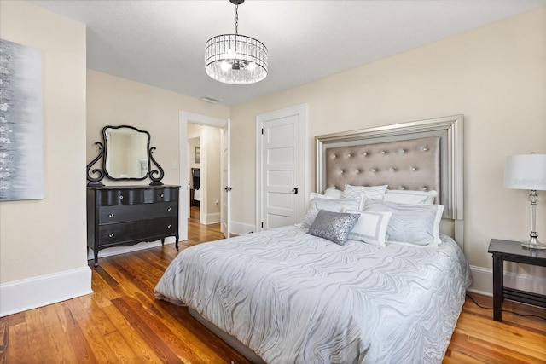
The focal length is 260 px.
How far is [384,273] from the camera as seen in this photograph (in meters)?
1.42

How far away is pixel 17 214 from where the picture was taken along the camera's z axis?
78.2 inches

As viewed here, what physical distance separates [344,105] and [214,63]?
186 cm

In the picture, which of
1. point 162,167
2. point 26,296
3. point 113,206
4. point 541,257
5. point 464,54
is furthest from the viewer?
point 162,167

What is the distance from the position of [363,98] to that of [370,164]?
81cm

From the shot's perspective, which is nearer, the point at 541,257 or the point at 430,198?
the point at 541,257

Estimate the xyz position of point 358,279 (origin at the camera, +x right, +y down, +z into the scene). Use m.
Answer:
(0.44, 0.50, 1.33)

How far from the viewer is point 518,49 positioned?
84.1 inches

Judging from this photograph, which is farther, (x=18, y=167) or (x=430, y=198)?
(x=430, y=198)

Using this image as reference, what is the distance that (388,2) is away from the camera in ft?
6.52

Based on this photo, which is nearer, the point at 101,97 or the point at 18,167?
the point at 18,167

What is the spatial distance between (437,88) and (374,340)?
2486 millimetres

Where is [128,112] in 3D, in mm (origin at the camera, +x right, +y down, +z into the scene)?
(-2017, -976, 3611)

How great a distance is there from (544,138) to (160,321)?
323cm

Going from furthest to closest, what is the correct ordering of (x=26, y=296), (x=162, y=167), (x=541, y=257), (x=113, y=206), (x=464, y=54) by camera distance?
(x=162, y=167)
(x=113, y=206)
(x=464, y=54)
(x=26, y=296)
(x=541, y=257)

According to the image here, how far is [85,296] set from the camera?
2.24 m

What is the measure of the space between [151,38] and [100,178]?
1.90 metres

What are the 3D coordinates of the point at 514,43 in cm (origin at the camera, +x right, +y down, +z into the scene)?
(201, -115, 215)

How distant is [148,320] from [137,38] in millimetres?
2476

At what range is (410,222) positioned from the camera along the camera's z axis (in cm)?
211

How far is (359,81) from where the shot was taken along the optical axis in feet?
10.1

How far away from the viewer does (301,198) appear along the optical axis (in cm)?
369

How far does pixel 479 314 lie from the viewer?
196 centimetres
